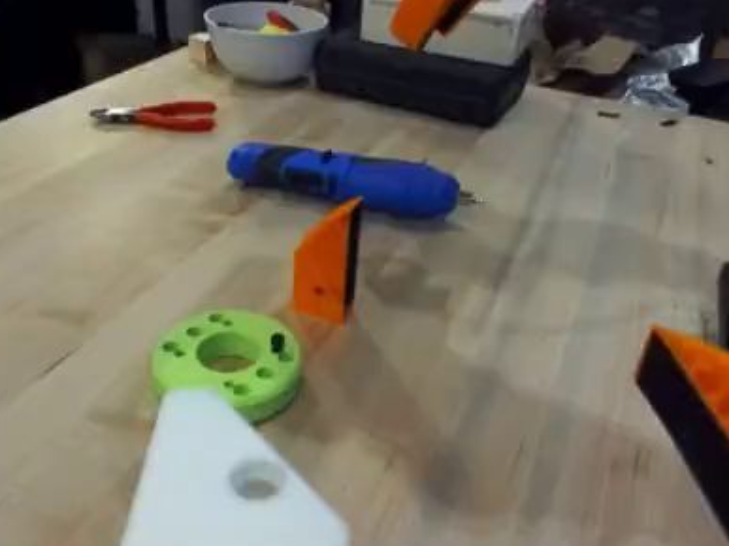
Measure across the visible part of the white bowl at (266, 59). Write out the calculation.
Real size ≈ 12.6 cm
Edges: (211, 42), (319, 42)
Apparent size = 319 - 211 = 108 px
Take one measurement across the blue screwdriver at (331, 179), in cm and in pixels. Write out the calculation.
Real size ≈ 22.5 cm
Edges: (229, 166), (476, 198)
Apparent size = √((476 - 229)² + (198 - 166)²) = 249 px
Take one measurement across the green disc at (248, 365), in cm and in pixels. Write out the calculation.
Real size ≈ 8.8 cm
Edges: (160, 338), (299, 382)
Apparent size = √((299 - 160)² + (382 - 338)²) = 146 px
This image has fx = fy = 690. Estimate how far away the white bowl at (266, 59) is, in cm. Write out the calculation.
Depth = focal length × real size / apparent size = 690 × 12.6 / 108 = 80.5 cm
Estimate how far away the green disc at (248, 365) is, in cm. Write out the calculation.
Depth = focal length × real size / apparent size = 690 × 8.8 / 146 = 41.6 cm
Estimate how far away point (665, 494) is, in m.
0.36
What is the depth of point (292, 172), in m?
0.59
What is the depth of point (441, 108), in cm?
78.0
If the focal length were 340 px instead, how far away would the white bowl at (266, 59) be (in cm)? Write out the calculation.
Depth = focal length × real size / apparent size = 340 × 12.6 / 108 = 39.7 cm
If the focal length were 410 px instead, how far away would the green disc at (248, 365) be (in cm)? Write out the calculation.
Depth = focal length × real size / apparent size = 410 × 8.8 / 146 = 24.7 cm
